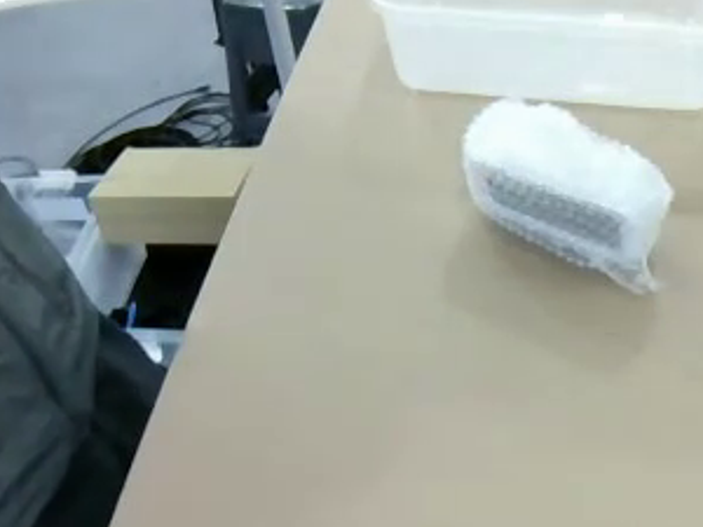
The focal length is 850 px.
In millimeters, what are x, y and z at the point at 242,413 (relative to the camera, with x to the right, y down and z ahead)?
(-74, 101, 570)

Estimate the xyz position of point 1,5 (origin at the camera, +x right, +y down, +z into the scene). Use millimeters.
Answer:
(-474, -357, 1060)

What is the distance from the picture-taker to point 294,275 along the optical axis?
649 millimetres

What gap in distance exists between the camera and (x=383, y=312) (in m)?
0.615

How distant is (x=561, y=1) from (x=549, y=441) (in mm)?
518

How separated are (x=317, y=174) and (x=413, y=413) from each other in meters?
0.254

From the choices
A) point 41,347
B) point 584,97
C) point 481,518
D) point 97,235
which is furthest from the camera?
point 97,235

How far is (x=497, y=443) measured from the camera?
53.0cm

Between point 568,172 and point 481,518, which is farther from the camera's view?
point 568,172

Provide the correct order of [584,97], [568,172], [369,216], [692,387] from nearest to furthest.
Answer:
[692,387] → [568,172] → [369,216] → [584,97]

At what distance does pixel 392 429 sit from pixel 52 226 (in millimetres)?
1656

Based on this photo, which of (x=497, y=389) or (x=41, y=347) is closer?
(x=497, y=389)

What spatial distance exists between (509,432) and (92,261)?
1462 mm

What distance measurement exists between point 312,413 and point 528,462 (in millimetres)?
147

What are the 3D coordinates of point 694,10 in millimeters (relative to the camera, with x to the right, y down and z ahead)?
(343, -263, 792)

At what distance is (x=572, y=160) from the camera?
22.88 inches

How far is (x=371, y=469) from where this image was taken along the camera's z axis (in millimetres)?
529

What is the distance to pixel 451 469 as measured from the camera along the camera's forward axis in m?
0.522

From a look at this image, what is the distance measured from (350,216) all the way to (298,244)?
0.160 ft

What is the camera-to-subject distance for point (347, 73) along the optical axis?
0.819 meters

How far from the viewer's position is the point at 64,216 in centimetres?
198.1

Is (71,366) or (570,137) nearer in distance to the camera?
(570,137)

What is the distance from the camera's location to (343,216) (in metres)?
0.687
